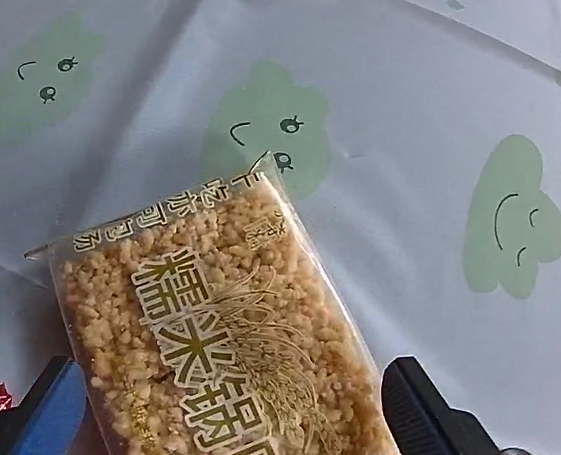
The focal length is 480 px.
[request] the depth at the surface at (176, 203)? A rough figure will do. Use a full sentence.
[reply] Measured from the camera, the surface at (176, 203) is 0.14 m away.
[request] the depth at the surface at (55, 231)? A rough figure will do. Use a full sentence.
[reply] Measured from the camera, the surface at (55, 231) is 0.15 m away.
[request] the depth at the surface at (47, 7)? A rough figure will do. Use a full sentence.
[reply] Measured from the camera, the surface at (47, 7) is 0.18 m away.
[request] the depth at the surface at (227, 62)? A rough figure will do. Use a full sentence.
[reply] Measured from the camera, the surface at (227, 62) is 0.18 m away.
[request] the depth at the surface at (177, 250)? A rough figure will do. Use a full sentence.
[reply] Measured from the camera, the surface at (177, 250) is 0.13 m away.
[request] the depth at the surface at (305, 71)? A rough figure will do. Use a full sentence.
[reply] Measured from the camera, the surface at (305, 71) is 0.18 m away.
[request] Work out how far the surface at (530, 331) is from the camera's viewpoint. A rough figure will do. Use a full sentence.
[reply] In this image, the depth of the surface at (530, 331) is roughly 0.15 m.
